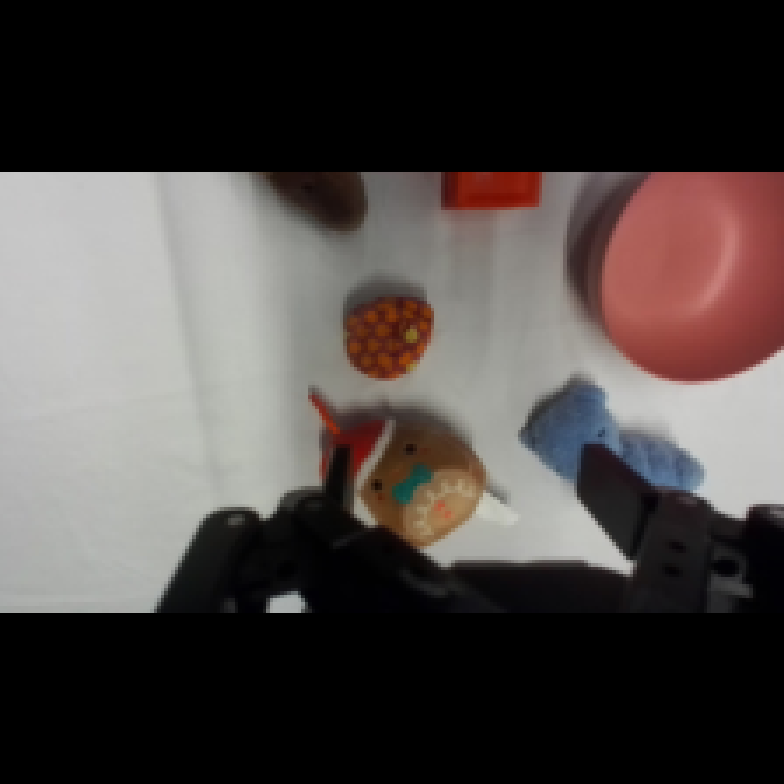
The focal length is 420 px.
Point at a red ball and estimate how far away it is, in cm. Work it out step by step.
Pixel: (390, 334)
Opposite edges: (344, 337), (428, 337)
Apparent size = 428 - 344 = 84 px
Physical size: about 6.3 cm
Distance = focal length * physical size / apparent size = 420 * 6.3 / 84 = 31.5 cm
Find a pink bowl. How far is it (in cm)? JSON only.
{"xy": [691, 271], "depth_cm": 34.8}
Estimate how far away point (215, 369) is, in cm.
35.6
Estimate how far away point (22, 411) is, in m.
0.358
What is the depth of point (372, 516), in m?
0.354
